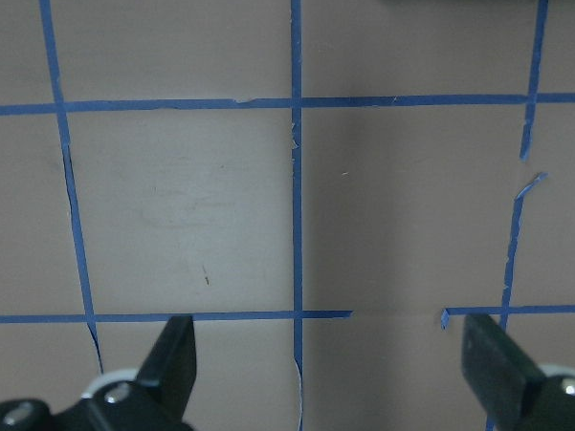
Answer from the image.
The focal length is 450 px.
Operator: Is pixel (129, 128) less than 30 centimeters out from the lens? (Y/N)
Robot: N
Operator: Give the depth of pixel (435, 105) relative to the camera. Answer in a sentence.
Robot: It's 45.0 centimeters away.
Operator: Tell me the distance between pixel (168, 409) and pixel (134, 410). Tell me briefly.
Robot: Around 2.1 centimeters, point to point.
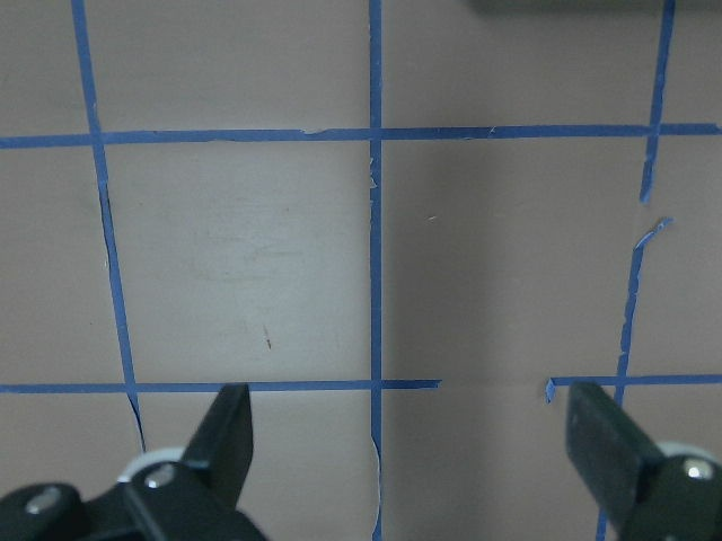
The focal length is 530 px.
Operator: Is pixel (105, 229) less than 37 centimeters out from the lens? (Y/N)
Robot: N
Operator: Give the depth of pixel (522, 424) relative to the camera. Answer in a sentence.
Robot: It's 52.5 centimeters away.
Operator: Tell me the distance between pixel (522, 424) and pixel (468, 329). Tell me briefly.
Robot: Around 11.8 centimeters, point to point.
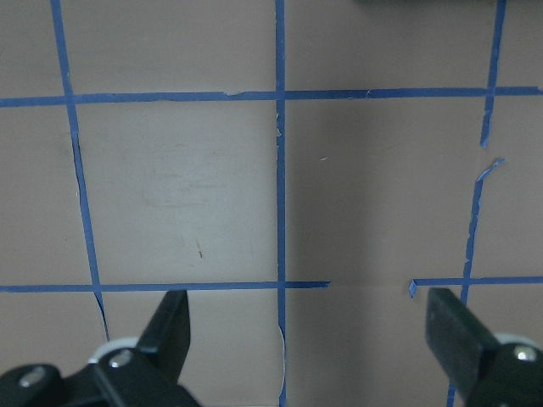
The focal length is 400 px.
Operator: Is pixel (30, 390) less than 4 centimeters out from the lens? (Y/N)
Robot: N
Operator: Give the depth of pixel (70, 106) relative to the camera. Answer in a sentence.
Robot: It's 44.7 centimeters away.
Operator: Tell me the distance between pixel (380, 212) and pixel (1, 87). Tell me briefly.
Robot: Around 45.9 centimeters, point to point.
